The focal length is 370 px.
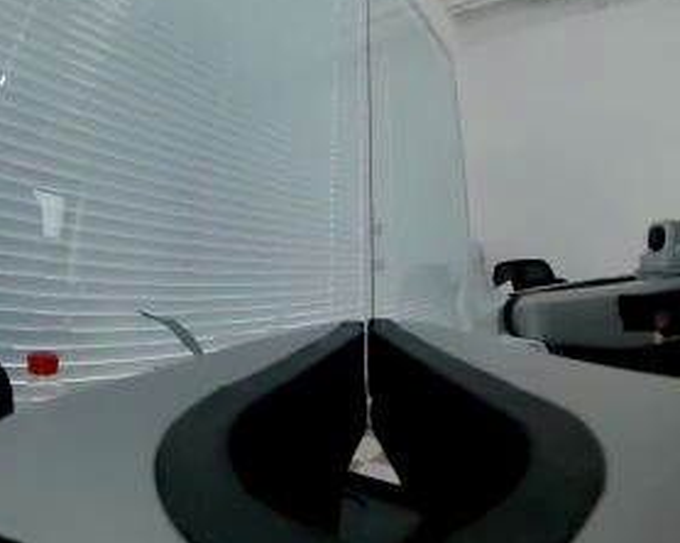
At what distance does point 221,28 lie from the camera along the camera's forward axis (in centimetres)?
61.8

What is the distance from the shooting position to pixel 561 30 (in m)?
1.731

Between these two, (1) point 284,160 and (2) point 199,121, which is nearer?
(2) point 199,121

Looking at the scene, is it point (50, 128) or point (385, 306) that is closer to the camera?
point (50, 128)

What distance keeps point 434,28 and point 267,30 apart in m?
1.383

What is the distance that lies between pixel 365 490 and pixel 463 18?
2721 millimetres

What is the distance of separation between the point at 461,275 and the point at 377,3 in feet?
4.308

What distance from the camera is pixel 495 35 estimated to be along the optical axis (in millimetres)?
1958

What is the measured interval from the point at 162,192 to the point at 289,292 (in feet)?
1.192

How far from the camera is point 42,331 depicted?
44.0 centimetres

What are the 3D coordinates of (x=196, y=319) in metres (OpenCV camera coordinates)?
(-0.247, 0.090, 0.649)

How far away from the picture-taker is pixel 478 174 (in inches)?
79.33

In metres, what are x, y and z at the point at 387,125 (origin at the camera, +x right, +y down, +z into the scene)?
(0.166, -0.500, 1.199)

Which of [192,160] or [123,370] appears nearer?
[123,370]

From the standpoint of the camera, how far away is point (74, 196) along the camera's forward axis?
45.8cm

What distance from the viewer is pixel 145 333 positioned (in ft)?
1.866

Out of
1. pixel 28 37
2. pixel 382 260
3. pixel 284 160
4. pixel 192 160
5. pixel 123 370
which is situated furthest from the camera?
pixel 382 260

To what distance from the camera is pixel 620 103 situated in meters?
1.589

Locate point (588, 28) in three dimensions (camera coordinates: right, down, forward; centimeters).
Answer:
(156.9, -140.9, 164.1)

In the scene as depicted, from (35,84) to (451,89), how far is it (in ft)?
6.508

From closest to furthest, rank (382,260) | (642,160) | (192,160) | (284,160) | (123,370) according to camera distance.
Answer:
(123,370) → (192,160) → (284,160) → (382,260) → (642,160)

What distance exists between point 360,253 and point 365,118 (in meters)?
0.423

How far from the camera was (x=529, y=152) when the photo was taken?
1.866m
